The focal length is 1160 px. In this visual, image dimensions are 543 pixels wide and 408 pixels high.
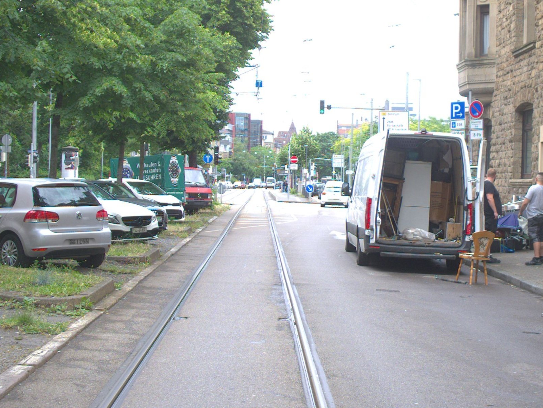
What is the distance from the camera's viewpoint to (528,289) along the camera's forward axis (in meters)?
19.0

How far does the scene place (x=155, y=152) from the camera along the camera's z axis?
134 feet

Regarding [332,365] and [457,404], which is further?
[332,365]

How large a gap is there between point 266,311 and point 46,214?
213 inches

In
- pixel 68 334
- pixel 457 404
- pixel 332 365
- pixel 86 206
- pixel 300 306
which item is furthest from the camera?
pixel 86 206

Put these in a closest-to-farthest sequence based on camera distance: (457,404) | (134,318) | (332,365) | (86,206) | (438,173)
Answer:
(457,404) → (332,365) → (134,318) → (86,206) → (438,173)

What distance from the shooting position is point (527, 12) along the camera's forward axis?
31.3 metres

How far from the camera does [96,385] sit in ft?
28.2

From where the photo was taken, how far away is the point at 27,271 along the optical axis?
1593cm

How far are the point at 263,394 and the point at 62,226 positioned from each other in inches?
400

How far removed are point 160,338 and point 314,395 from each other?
11.0 ft

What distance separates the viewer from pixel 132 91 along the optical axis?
20667 millimetres

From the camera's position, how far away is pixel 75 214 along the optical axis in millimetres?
18127

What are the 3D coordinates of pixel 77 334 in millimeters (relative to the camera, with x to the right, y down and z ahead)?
(-1874, 1252, 11250)

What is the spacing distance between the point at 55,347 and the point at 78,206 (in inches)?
324

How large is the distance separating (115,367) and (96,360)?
0.78ft

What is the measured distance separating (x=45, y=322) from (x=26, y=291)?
8.10 feet

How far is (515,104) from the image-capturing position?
32.5m

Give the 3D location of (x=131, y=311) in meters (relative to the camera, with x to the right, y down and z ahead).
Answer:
(-1.65, 1.25, 13.65)

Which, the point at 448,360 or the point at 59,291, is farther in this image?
the point at 59,291

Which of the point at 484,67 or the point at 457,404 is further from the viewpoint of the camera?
the point at 484,67

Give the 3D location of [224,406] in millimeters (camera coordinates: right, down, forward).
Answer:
(-324, 1388, 8046)

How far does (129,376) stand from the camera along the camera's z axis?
30.4 ft
